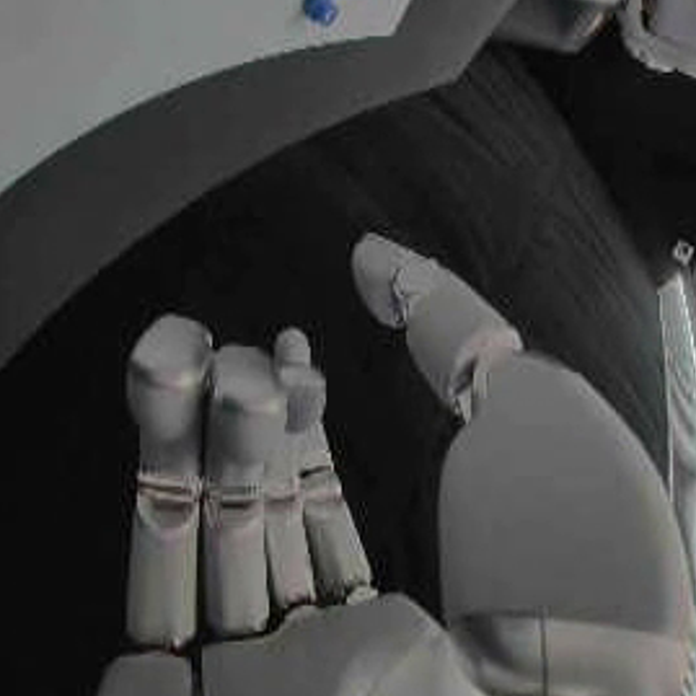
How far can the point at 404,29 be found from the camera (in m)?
0.38

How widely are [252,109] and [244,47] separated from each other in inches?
2.95

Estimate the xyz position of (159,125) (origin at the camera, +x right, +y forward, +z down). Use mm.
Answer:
(-135, 213, -129)

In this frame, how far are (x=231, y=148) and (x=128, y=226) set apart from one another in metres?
0.11

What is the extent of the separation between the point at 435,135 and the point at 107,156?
4.200 feet

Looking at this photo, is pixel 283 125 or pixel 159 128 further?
pixel 283 125

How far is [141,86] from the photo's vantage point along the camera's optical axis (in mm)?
171

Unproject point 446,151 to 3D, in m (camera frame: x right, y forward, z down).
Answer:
(0.365, 1.238, -0.615)

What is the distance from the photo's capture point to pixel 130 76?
0.521 ft

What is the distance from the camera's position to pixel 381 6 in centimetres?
29.3

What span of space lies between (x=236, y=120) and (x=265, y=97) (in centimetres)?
3.3

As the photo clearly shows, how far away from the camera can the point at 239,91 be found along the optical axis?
259 mm

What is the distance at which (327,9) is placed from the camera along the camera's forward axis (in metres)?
0.22

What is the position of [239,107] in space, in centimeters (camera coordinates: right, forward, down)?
(-9.6, 27.3, -16.9)

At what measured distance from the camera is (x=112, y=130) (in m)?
0.18

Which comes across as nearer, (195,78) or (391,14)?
(195,78)

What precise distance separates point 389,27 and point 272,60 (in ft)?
0.53

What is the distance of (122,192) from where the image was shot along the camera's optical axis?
22.5 cm

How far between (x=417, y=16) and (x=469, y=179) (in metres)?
0.97

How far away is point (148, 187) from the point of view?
0.25 m
